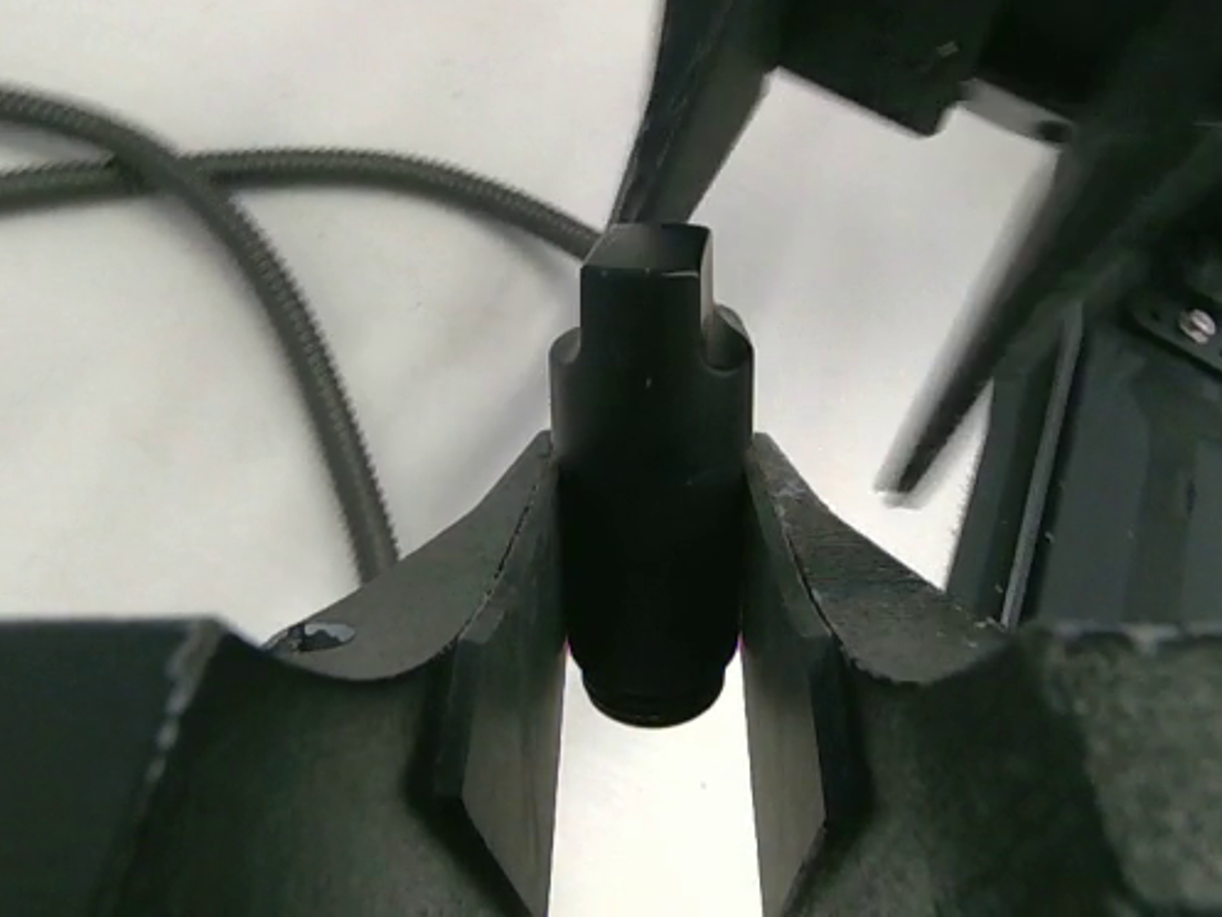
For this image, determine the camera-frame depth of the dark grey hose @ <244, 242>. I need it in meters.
Depth: 0.32 m.

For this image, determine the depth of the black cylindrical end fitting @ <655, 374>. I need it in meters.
Depth: 0.11 m.

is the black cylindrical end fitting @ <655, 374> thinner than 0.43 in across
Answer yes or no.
No.

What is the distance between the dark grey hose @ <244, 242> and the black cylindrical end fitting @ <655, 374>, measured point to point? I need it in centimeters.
About 26 cm.

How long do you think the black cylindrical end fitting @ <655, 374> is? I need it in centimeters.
Somewhere around 6 cm.

